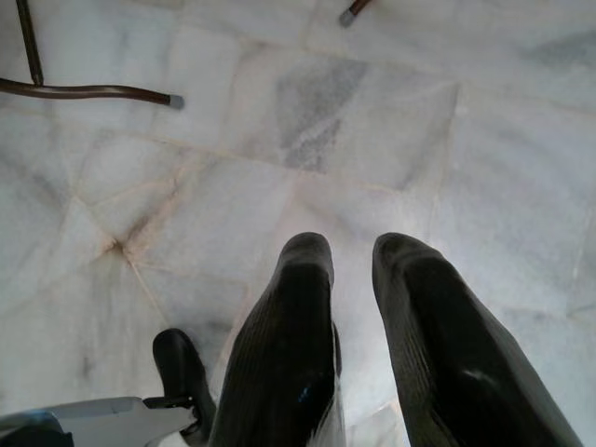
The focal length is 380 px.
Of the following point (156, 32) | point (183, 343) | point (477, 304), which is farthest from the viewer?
point (156, 32)

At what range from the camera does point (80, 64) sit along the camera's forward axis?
830 millimetres

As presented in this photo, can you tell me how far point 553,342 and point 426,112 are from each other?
1.517ft

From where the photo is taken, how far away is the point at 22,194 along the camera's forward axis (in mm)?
750

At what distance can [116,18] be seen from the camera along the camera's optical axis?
0.855 meters

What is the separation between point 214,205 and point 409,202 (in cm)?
36.2

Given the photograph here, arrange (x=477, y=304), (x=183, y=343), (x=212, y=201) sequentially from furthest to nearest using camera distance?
(x=212, y=201), (x=183, y=343), (x=477, y=304)

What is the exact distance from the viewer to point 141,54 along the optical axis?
81.7 centimetres

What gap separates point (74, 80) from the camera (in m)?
0.819

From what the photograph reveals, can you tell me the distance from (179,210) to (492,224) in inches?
22.73

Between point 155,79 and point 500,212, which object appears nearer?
point 500,212

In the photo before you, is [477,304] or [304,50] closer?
[477,304]

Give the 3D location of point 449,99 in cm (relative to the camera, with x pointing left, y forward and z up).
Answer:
(-29.2, 72.4, 22.7)

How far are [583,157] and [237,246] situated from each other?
2.161ft

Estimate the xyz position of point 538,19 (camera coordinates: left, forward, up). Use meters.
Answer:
(-0.498, 0.775, 0.408)

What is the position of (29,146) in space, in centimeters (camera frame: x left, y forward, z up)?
(56.1, 77.8, 14.5)

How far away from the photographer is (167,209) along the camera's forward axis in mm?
717

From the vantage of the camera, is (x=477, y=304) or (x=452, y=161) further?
(x=452, y=161)

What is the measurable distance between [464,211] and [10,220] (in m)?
0.873

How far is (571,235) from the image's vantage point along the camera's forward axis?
26.07 inches

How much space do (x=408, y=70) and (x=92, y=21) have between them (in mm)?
718

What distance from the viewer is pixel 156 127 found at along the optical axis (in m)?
0.759

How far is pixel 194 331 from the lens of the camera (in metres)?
0.667
